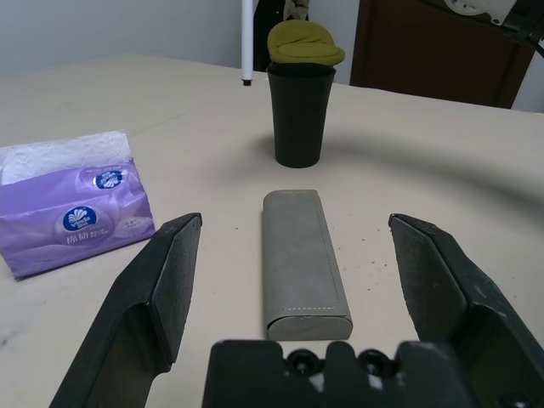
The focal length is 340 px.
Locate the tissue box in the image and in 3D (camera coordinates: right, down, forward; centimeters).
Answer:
[71, 212], at (-16.3, 0.6, 26.9)

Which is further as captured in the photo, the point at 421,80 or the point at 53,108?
the point at 421,80

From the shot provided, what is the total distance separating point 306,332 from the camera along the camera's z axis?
226mm

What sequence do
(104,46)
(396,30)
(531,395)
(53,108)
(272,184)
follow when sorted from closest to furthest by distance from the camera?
(531,395) < (272,184) < (53,108) < (104,46) < (396,30)

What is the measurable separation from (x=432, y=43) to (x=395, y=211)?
1984mm

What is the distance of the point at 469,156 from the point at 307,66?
0.26 meters

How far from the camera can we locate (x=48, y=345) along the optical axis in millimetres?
228

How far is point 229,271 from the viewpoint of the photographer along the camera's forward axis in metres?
0.28

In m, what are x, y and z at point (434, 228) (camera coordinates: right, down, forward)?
(0.052, 0.007, 0.106)

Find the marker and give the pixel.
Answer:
[247, 41]

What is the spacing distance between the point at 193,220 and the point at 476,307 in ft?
0.28

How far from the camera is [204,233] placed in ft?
1.08

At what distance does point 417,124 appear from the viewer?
56.2 cm

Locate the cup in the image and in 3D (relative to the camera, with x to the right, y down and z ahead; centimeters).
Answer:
(299,115), at (3.2, -10.6, 38.9)

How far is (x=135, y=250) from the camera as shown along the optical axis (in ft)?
1.01

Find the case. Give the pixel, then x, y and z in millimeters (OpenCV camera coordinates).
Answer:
[299,259], at (21, 42, 259)

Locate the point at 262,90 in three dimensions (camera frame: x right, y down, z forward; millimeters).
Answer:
(-21, -254, 733)

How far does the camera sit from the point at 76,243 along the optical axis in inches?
11.13

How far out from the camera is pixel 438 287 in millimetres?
91

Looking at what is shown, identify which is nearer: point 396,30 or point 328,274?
point 328,274

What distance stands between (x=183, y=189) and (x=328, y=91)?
0.678ft
